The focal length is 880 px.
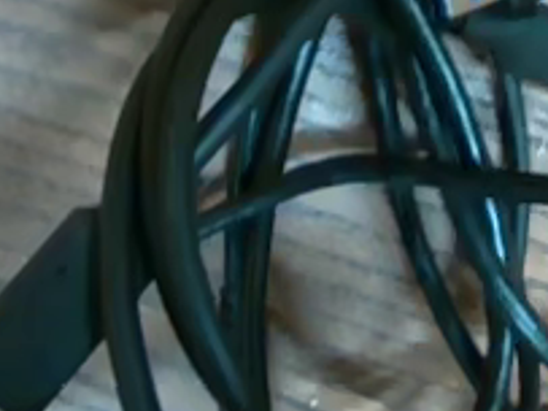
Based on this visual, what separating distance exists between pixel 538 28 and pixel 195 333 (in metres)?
0.09

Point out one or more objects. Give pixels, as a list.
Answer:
- flat connector [6, 358]
- cables [452, 196]

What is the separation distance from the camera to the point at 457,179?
16.0 cm

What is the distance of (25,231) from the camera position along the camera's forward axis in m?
0.17

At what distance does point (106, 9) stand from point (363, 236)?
6.3 cm

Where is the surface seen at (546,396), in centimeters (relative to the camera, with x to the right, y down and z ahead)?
(5.9, 4.1, 18.3)

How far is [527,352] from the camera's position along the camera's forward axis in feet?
0.53

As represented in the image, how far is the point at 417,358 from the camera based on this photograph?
178 mm

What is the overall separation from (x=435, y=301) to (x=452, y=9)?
57 millimetres

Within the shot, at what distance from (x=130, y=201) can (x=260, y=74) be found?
0.04 m

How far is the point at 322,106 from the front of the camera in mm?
166

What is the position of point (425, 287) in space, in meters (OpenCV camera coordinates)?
(0.030, 0.016, 0.173)

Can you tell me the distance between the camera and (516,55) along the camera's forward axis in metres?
0.16

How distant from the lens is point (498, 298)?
161 millimetres

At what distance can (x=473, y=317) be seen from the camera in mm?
177
